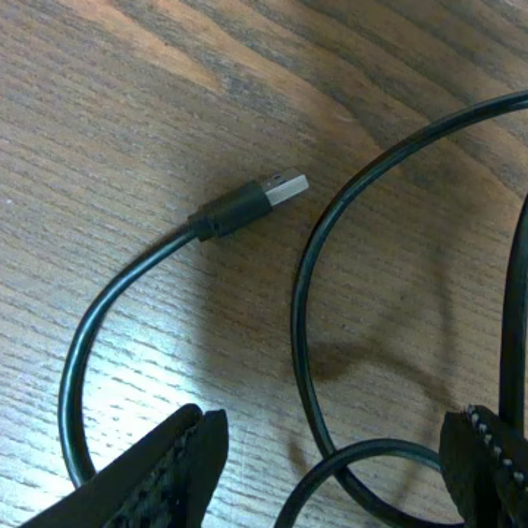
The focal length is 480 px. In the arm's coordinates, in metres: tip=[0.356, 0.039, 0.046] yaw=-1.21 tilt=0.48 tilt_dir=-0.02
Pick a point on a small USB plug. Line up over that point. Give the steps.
Small USB plug: pixel (253, 200)
Where the gripper would land: (299, 369)
Offset right in the image ≈ -0.015 m
Offset up in the image ≈ 0.052 m
Image right, in the arm's axes = (cos(yaw), sin(yaw)) = (cos(-1.21), sin(-1.21)) = (0.353, -0.936)
Image up, in the arm's axes = (-sin(yaw), cos(yaw)) = (0.936, 0.353)
Move = offset right · image right + offset up · image up = -0.015 · (0.353, -0.936) + 0.052 · (0.936, 0.353) = (0.043, 0.032) m
New position = tip + move = (0.356, 0.039) + (0.043, 0.032) = (0.399, 0.071) m
Distance to move = √(0.043² + 0.032²) = 0.054 m
Lined up already (within 0.02 m)? 0.054 ≥ 0.02, so no
